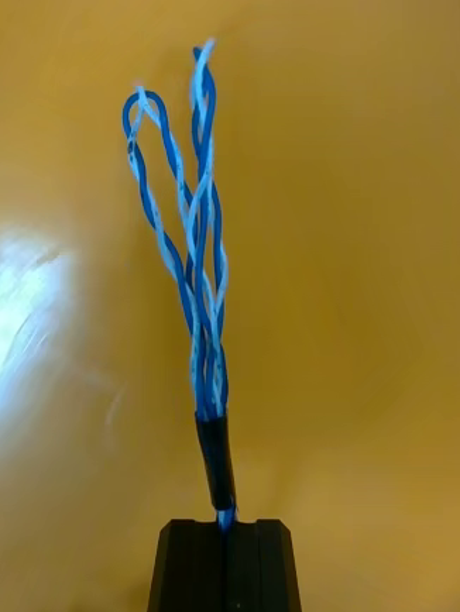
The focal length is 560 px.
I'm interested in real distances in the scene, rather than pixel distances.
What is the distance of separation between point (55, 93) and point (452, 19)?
7.1 centimetres

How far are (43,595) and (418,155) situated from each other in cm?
13.5

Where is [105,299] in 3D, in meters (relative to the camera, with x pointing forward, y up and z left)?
(0.112, 0.001, 0.025)

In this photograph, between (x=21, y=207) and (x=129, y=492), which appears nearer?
(x=21, y=207)

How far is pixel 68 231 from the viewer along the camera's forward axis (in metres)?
0.107

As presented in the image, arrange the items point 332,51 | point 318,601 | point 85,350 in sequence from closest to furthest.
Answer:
1. point 332,51
2. point 85,350
3. point 318,601

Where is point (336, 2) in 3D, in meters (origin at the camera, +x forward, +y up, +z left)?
(0.092, 0.052, -0.018)

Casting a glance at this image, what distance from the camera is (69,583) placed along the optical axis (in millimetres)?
140

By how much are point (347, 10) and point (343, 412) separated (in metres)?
0.080

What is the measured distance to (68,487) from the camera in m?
0.129

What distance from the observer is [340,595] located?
0.142 metres

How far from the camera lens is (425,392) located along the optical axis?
121mm

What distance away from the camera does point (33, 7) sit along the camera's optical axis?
9.2 centimetres

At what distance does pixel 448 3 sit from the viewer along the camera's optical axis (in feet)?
0.302

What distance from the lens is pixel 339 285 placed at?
11.1 centimetres

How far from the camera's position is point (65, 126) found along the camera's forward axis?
0.099m

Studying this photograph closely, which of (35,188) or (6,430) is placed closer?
(35,188)

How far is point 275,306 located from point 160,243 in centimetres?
2.6

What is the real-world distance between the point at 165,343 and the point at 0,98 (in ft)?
0.185

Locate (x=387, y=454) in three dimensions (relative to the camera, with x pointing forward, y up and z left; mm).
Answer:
(127, -33, -35)

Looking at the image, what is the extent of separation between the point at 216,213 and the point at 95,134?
1.05 inches

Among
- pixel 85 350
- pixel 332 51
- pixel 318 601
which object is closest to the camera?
pixel 332 51
